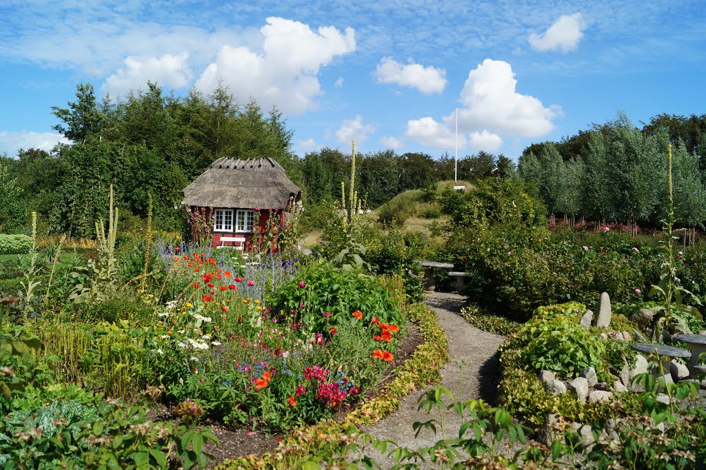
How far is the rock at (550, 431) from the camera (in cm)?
436.7
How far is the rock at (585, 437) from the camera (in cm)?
424.6
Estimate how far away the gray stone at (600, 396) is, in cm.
465.6
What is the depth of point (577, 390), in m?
4.719
